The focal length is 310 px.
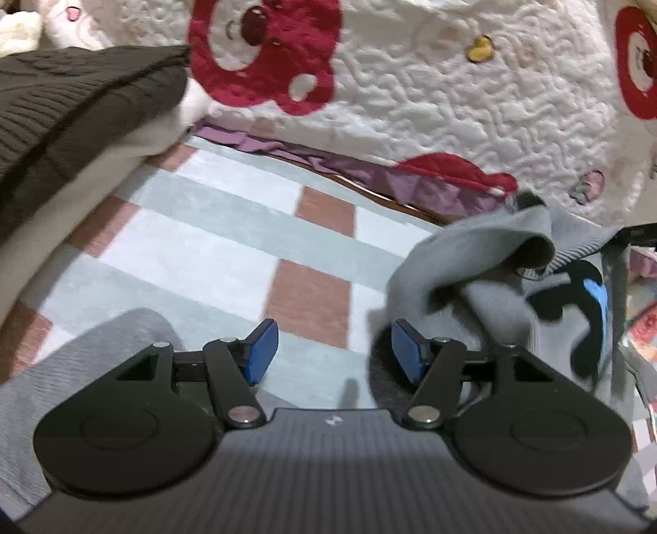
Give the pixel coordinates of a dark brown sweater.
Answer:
(70, 102)

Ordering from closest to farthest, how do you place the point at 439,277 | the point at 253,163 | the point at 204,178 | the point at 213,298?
the point at 439,277
the point at 213,298
the point at 204,178
the point at 253,163

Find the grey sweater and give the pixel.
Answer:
(484, 279)

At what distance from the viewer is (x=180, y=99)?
10.40 inches

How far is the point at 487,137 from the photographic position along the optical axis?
347mm

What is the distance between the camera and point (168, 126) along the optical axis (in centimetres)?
27.5

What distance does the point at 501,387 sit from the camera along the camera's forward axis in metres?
0.07

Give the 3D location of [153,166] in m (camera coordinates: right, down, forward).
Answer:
(-0.187, -0.096, 0.275)

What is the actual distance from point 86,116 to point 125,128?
0.06 meters

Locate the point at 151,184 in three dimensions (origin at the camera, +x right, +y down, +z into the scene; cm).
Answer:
(-17.6, -7.2, 25.8)

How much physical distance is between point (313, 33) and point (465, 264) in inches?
12.00

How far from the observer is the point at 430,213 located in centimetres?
42.3

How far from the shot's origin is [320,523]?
0.03 meters

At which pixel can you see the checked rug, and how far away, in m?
(230,246), 0.249 m

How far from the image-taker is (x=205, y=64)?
317 millimetres

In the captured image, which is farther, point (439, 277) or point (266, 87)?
point (266, 87)

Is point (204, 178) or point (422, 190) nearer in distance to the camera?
point (204, 178)

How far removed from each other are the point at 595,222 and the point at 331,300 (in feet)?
1.59

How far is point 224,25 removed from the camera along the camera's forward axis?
0.28m

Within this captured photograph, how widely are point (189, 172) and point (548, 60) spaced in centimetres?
46.1
